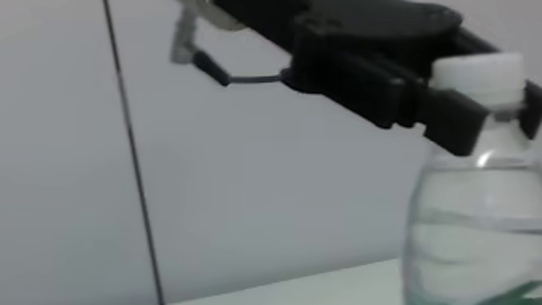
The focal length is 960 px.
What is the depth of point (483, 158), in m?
0.379
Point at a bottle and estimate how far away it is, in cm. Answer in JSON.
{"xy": [483, 245], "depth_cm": 38.0}
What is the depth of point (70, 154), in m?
0.822
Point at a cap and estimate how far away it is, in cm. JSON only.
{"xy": [491, 78], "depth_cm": 37.1}
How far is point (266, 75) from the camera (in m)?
0.832
